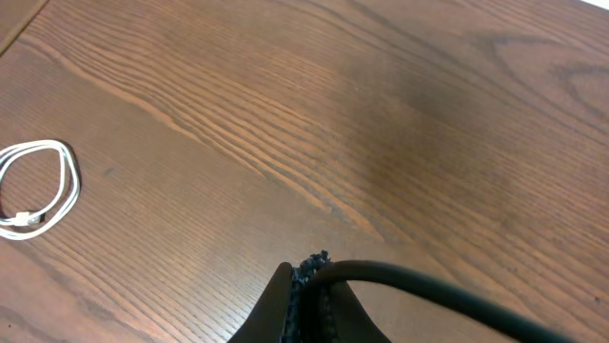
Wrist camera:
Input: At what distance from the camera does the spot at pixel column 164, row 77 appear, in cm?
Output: 36.4
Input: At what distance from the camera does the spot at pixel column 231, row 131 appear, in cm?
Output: 34.1
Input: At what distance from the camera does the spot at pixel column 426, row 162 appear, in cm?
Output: 31.7
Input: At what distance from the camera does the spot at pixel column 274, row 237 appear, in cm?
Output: 30.9
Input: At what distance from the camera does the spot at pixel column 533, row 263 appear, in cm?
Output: 28.6
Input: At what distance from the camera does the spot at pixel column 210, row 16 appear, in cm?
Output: 38.1
